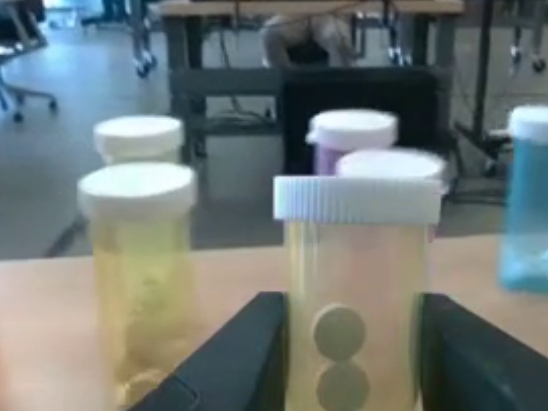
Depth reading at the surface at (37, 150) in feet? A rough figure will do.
12 ft
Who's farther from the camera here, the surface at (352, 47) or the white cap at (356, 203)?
The surface at (352, 47)
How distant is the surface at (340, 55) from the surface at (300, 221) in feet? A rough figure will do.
10 ft
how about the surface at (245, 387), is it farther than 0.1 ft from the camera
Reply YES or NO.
YES
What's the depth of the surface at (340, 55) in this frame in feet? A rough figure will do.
10 ft
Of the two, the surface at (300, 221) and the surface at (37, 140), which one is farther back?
The surface at (37, 140)
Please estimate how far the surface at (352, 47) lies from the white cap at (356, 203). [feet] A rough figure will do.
10 ft
